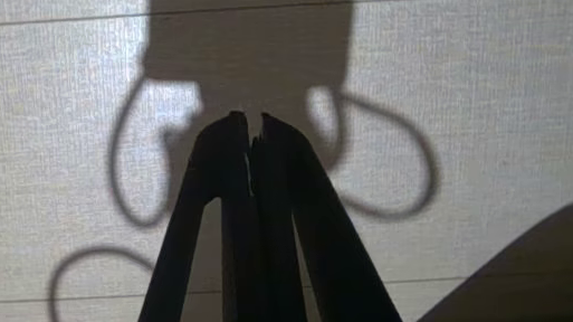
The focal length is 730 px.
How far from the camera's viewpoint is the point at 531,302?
1.803 ft

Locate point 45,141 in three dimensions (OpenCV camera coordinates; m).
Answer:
(-0.165, -0.014, 0.482)

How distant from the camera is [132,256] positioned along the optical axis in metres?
0.51

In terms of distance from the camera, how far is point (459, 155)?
518 mm

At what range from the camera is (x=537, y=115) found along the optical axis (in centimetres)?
51.7

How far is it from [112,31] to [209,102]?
0.08 metres

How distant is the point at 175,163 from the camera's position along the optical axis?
0.50 metres

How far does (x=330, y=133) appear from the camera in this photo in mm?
503

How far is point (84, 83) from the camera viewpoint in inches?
18.74

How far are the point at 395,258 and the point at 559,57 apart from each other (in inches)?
6.76

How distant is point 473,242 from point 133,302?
0.24 m

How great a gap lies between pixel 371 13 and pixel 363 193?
4.80 inches

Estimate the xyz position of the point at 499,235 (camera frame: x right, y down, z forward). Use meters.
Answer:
(0.147, 0.052, 0.535)

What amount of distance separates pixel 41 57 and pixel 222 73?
12.1 cm

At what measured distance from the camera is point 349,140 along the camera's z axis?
506 mm

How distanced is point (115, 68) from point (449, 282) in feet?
0.92

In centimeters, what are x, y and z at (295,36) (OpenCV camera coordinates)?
(0.4, -8.2, 48.5)

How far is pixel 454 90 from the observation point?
0.51 metres
